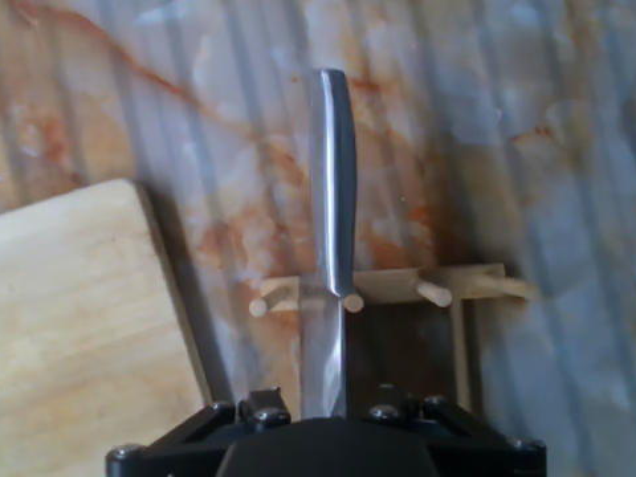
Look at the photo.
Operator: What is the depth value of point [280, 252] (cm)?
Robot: 39.6 cm.
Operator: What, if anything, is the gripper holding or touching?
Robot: Nothing that can be clearly seen
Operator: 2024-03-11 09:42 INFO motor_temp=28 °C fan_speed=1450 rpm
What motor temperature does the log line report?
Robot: 28 °C
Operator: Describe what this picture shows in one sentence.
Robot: A knife with a shiny metal handle rests at a small wooden rack with pegs, beside a wooden board on a marbled orange and grey surface, with a black gripper at the bottom edge.
